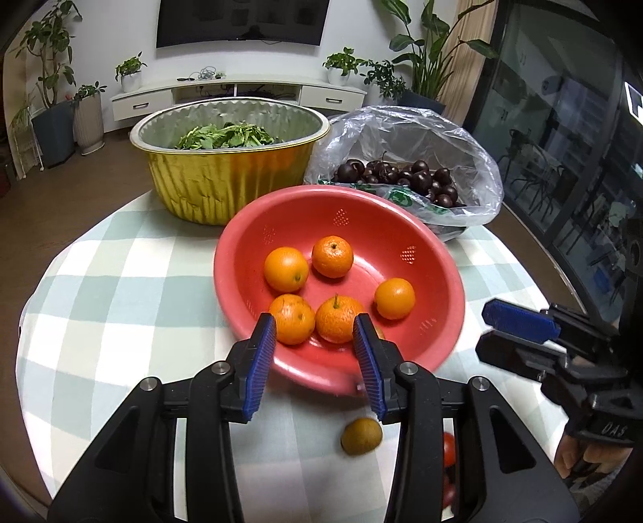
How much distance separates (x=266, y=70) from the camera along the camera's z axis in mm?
1634

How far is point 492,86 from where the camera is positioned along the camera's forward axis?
163.8 centimetres

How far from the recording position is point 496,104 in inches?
69.22

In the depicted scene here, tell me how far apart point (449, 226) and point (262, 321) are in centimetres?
26.9

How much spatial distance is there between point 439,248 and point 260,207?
166mm

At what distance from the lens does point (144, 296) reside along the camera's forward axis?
18.6cm

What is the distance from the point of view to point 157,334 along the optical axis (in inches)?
6.56

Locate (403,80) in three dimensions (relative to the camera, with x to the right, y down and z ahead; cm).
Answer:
(75.5, -149.6, 160.1)

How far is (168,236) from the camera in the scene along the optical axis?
240mm

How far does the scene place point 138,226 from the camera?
0.24 meters

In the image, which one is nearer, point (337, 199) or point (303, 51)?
point (337, 199)

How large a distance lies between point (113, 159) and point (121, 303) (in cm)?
181.9

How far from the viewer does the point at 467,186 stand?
0.29m

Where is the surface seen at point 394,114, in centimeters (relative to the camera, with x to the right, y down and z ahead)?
(10.8, -19.4, 28.2)

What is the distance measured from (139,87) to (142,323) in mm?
2225

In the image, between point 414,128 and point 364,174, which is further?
point 364,174

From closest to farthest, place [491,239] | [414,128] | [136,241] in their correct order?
[136,241] < [414,128] < [491,239]

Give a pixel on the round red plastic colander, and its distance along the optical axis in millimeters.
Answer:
[438,258], 204 millimeters
